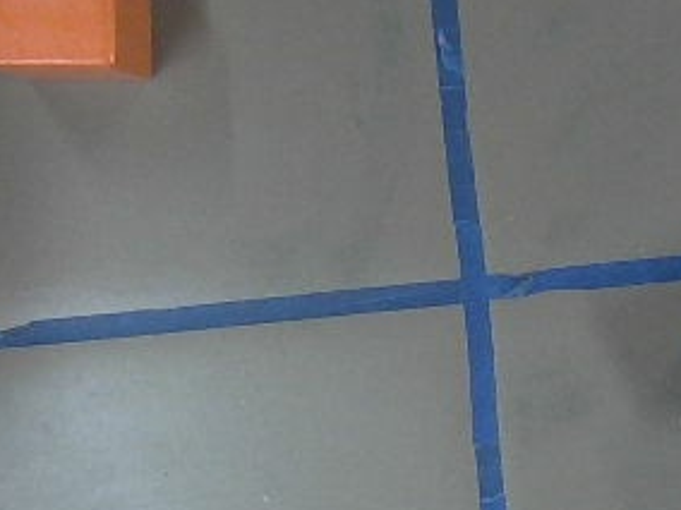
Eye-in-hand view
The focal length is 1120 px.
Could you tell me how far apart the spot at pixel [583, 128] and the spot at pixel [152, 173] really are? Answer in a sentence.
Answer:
The distance from the spot at pixel [583, 128] to the spot at pixel [152, 173] is 16.6 centimetres.
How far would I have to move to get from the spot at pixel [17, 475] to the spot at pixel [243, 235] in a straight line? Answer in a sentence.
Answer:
The Euclidean distance from the spot at pixel [17, 475] to the spot at pixel [243, 235] measures 13.4 centimetres.
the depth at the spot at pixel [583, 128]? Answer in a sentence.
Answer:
The range from the camera to the spot at pixel [583, 128] is 42.4 centimetres.
